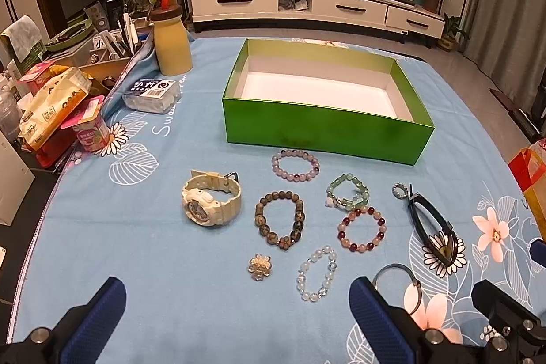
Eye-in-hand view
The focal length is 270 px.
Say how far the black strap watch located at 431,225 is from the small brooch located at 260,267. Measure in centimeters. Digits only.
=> 22.3
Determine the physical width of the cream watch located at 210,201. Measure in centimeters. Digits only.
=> 6.1
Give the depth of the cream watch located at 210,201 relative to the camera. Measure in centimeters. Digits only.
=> 26.5
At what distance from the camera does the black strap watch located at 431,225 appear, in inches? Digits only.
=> 10.8
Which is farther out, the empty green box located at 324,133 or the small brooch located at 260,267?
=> empty green box
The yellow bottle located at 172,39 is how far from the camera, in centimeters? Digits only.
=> 43.6
